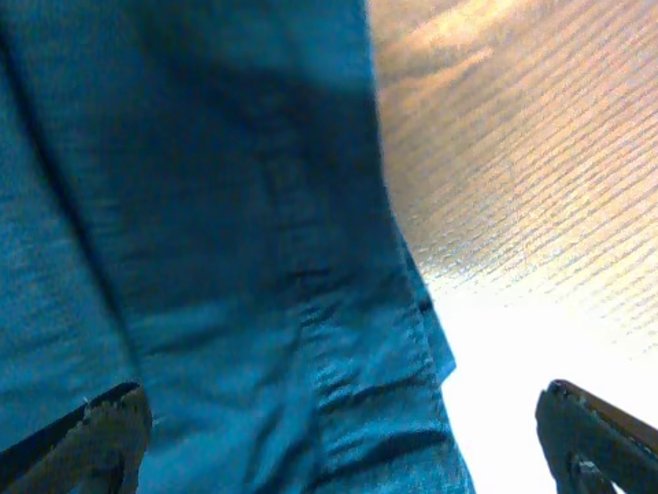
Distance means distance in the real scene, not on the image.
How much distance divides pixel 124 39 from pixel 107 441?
163 millimetres

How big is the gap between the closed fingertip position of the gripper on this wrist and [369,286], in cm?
9.1

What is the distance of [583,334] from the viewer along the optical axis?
0.177 metres

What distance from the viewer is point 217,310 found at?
18.7 centimetres

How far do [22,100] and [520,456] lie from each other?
254mm

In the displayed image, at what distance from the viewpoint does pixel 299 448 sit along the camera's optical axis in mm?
186

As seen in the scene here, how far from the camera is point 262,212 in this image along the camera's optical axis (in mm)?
185

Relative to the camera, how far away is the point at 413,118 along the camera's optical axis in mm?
180

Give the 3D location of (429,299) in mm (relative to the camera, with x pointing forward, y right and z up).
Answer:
(182, 41, -22)

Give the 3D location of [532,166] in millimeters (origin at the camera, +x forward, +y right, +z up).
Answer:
(177, 83, 32)

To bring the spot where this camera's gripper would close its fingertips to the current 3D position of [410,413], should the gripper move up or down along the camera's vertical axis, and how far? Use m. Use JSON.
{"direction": "down", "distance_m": 0.035}

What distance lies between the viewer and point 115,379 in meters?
0.192

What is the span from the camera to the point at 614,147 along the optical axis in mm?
174

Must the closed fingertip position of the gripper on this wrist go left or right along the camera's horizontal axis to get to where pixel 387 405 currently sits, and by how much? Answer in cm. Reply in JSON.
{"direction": "right", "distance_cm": 2.2}

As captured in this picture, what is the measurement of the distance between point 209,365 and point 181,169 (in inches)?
3.25

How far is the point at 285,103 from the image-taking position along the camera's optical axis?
0.183m

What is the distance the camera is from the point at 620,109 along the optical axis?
0.174m

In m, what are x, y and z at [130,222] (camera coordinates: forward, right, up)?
(0.190, -0.083, 0.010)

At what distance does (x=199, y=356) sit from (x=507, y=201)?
0.466ft

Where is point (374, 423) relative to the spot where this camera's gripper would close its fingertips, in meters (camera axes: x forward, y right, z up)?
(0.088, 0.016, -0.039)

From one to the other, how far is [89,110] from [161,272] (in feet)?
0.240

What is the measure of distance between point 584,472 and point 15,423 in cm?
22.0
